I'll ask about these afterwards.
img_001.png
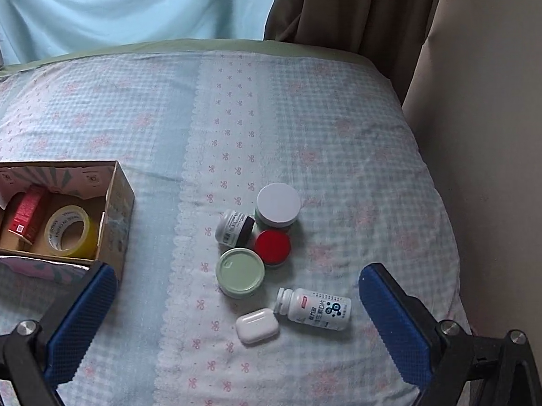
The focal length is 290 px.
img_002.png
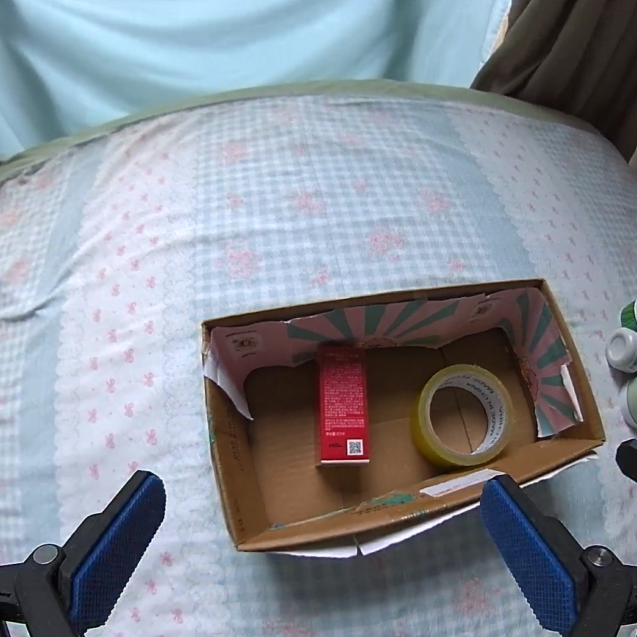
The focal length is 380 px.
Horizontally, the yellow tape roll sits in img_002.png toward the right.
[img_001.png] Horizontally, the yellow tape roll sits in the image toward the left.
